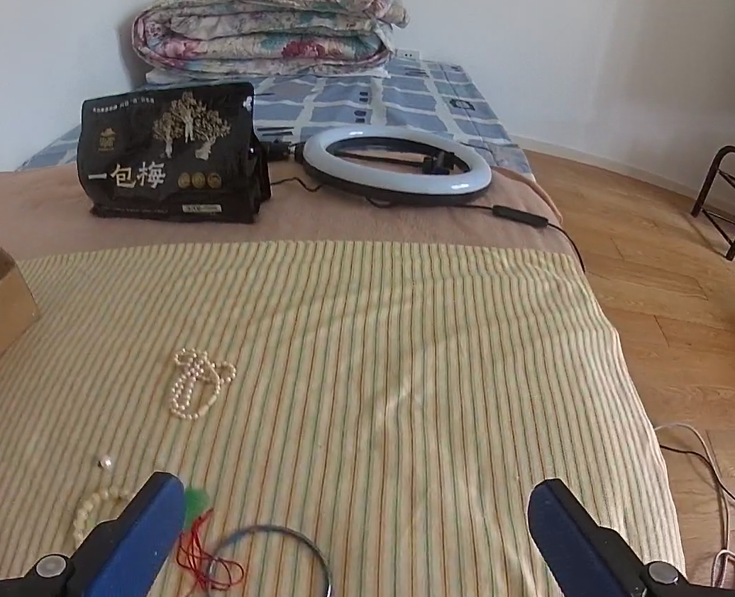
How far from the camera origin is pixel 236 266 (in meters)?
0.40

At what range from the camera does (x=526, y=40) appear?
135.9 cm

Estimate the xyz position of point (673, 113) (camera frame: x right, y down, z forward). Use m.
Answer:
(1.301, -0.841, 1.415)

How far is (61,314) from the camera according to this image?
1.108 feet

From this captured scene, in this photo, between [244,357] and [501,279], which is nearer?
[244,357]

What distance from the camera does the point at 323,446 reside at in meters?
0.27

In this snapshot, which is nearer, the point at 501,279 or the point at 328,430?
the point at 328,430

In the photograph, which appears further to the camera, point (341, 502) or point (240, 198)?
point (240, 198)

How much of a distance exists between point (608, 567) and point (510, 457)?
0.718 ft

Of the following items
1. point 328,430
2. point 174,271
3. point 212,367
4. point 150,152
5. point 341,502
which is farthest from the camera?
point 150,152

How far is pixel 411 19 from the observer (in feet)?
4.45

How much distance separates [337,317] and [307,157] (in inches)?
10.85

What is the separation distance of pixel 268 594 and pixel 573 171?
176.1cm

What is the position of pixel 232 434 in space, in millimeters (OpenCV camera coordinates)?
(-88, 88, 266)

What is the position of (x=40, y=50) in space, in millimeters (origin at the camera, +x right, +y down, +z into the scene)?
(-708, -588, 651)

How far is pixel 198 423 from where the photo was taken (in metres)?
0.27

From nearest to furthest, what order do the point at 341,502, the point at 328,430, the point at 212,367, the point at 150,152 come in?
the point at 341,502 → the point at 328,430 → the point at 212,367 → the point at 150,152

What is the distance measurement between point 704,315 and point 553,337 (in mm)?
990

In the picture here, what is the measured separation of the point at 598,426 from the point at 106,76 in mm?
1316

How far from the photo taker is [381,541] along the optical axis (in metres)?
0.22

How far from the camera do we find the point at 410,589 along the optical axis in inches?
7.83

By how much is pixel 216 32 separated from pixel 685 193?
2022 millimetres

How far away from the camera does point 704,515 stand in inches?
20.65
